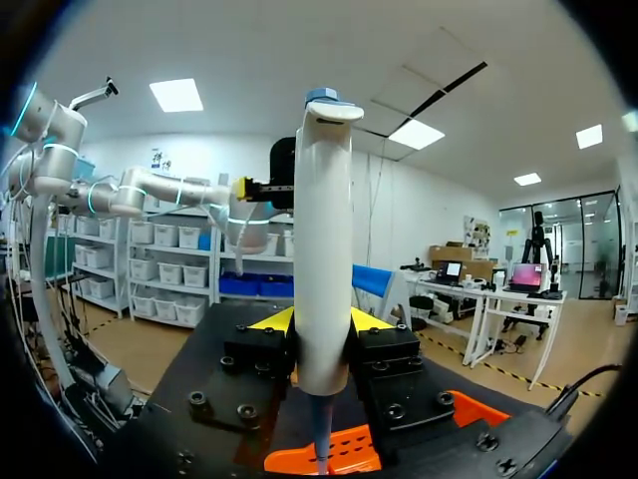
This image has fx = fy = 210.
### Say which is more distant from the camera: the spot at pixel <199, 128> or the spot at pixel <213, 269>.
the spot at pixel <199, 128>

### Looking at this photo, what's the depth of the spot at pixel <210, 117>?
2.1 m

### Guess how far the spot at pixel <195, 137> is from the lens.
2.4 m

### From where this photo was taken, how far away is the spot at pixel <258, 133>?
2.7 m

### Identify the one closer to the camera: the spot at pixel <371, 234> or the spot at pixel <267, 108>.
the spot at pixel <267, 108>

